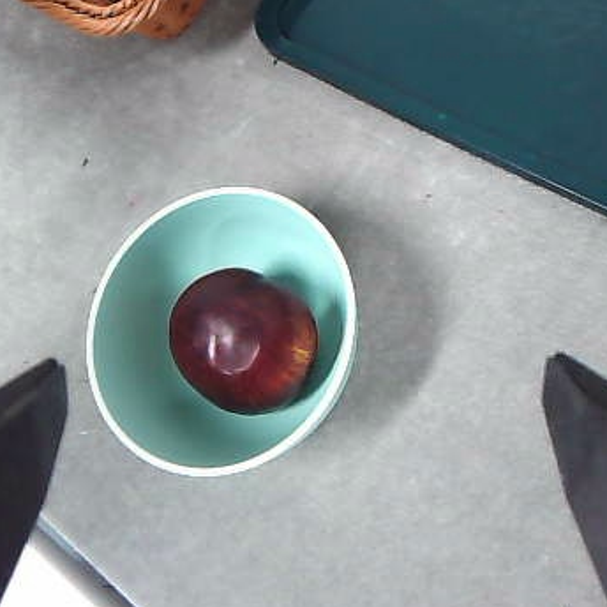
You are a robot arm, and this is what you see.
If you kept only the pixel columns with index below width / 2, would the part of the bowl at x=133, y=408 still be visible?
yes
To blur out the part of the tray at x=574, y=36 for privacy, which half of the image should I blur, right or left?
right
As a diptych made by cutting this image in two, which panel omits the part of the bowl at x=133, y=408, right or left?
right
